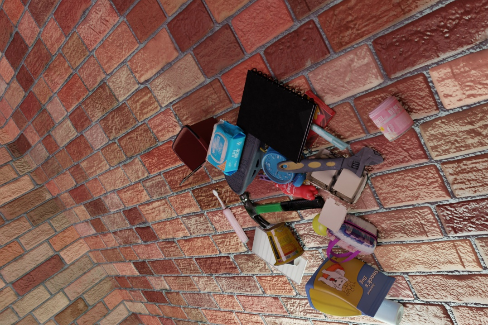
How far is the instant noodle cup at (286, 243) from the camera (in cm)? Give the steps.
Opposite edges: (277, 223), (289, 262)
Real span across the view ≈ 12.8 cm
Apparent span = √((289 − 277)² + (262 − 223)²) = 41 px
Focal length ≈ 420 px
Depth = focal length × real span ÷ apparent span = 420 × 12.8 ÷ 41 = 131.1 cm
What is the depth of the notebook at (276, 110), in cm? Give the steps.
Opposite edges: (241, 99), (308, 132)
Real span across the view ≈ 19.1 cm
Apparent span = √((308 − 241)² + (132 − 99)²) = 75 px
Depth = focal length × real span ÷ apparent span = 420 × 19.1 ÷ 75 = 107.0 cm
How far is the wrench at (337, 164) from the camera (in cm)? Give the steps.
Opposite edges: (279, 171), (379, 153)
Real span across the view ≈ 25.0 cm
Apparent span = √((379 − 279)² + (171 − 153)²) = 102 px
Depth = focal length × real span ÷ apparent span = 420 × 25.0 ÷ 102 = 102.9 cm
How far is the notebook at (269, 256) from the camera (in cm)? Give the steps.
Opposite edges: (253, 239), (304, 272)
Real span across the view ≈ 20.9 cm
Apparent span = √((304 − 253)² + (272 − 239)²) = 61 px
Depth = focal length × real span ÷ apparent span = 420 × 20.9 ÷ 61 = 143.9 cm
